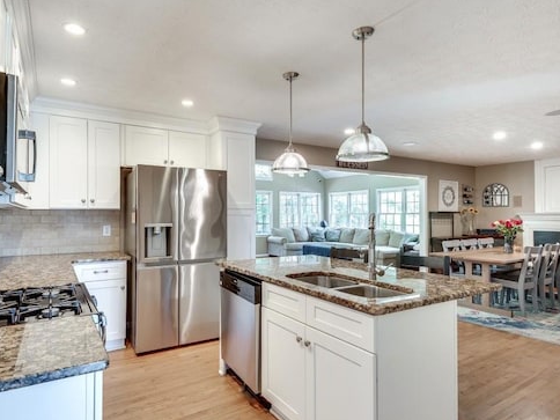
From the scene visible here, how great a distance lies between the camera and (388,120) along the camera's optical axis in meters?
4.18

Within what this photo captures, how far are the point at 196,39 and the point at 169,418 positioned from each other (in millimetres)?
2412

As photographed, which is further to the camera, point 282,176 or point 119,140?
point 282,176

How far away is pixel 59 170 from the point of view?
3.27m

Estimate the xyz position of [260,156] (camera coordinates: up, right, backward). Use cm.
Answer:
(72, -27, -485)

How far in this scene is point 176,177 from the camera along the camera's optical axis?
345cm

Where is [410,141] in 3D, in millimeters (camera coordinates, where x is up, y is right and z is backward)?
(998, 1886, -5367)

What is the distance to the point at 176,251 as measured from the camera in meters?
3.44

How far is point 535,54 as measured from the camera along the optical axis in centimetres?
250

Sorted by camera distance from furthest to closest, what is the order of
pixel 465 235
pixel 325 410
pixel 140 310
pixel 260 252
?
1. pixel 260 252
2. pixel 465 235
3. pixel 140 310
4. pixel 325 410

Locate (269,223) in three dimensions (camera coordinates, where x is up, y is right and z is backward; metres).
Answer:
(-0.41, -0.35, -10.55)

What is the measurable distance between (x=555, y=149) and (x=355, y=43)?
5.57 meters

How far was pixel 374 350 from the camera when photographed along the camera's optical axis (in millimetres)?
1600

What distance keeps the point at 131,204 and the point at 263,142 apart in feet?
6.89

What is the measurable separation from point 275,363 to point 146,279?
1.64 meters

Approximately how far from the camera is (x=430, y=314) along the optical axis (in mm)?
1804

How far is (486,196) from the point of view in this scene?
8.08 m

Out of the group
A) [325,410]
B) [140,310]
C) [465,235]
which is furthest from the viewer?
[465,235]

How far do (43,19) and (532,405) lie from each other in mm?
3916

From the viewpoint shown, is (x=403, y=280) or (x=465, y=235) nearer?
(x=403, y=280)

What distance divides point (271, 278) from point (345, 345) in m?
0.67

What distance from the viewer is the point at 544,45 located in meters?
2.37

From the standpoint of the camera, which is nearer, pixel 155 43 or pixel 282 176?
pixel 155 43
